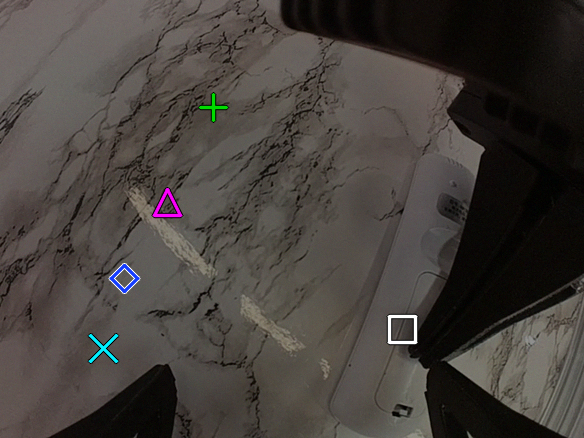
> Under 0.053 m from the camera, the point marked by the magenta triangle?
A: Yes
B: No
B
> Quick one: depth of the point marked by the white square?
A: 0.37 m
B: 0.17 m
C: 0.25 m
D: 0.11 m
D
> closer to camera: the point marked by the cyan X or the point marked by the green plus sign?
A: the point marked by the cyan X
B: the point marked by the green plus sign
A
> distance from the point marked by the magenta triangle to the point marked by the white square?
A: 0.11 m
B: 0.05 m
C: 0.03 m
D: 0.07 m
A
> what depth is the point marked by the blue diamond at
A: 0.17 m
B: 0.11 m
B
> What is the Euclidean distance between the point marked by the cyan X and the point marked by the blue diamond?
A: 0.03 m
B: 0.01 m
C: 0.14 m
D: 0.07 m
A
